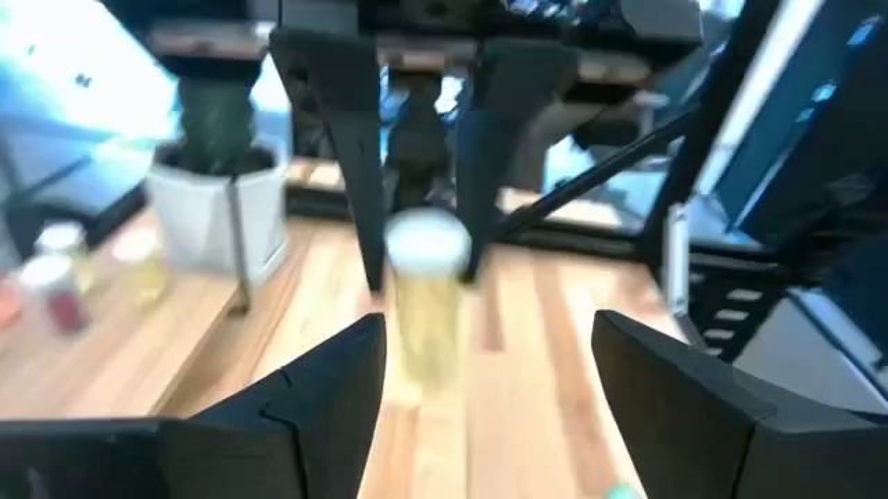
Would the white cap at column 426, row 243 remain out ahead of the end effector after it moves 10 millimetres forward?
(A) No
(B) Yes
(B)
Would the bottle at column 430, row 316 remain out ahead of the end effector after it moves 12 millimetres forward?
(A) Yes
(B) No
(A)
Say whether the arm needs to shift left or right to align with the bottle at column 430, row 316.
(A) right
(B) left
(B)
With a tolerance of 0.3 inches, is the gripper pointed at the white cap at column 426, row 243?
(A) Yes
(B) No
(B)
